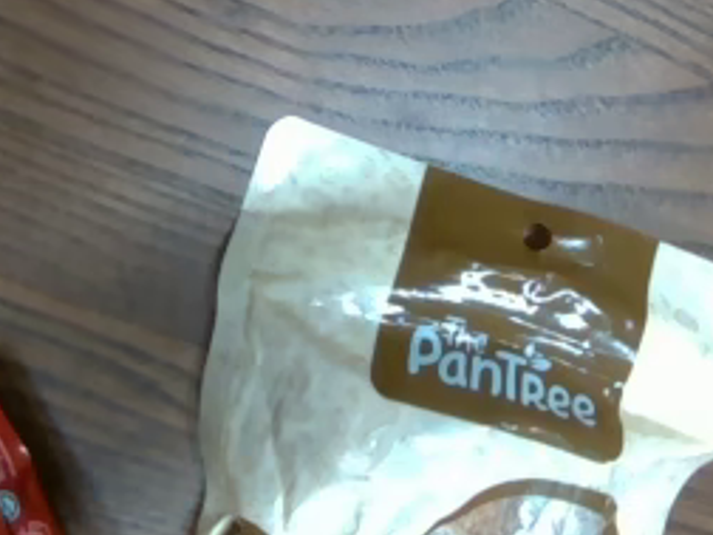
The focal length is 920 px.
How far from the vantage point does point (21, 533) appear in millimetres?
225

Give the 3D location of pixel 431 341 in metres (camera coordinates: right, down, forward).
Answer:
(0.019, 0.018, 0.234)

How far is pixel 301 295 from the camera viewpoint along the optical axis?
23.3 centimetres

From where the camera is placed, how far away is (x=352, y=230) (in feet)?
0.787

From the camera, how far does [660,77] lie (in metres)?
0.261

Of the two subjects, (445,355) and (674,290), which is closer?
(445,355)

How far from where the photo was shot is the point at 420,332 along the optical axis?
23.4cm

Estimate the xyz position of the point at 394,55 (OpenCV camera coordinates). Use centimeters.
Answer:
(1.0, -5.7, 24.6)

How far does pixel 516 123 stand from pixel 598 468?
0.313 feet

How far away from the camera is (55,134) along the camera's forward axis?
232mm

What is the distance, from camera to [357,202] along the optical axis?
9.58 inches

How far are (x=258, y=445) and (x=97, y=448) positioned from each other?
0.046 m

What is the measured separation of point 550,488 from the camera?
23.8 centimetres

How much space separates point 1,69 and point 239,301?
0.082 meters

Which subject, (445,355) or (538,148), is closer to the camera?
(445,355)

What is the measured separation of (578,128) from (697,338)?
0.067 m

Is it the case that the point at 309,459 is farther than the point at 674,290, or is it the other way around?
the point at 674,290

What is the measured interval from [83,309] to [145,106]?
55mm

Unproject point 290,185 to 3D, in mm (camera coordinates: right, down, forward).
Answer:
(-17, -22, 242)

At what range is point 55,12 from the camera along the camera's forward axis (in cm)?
22.8

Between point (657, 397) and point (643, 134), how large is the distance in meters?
0.075
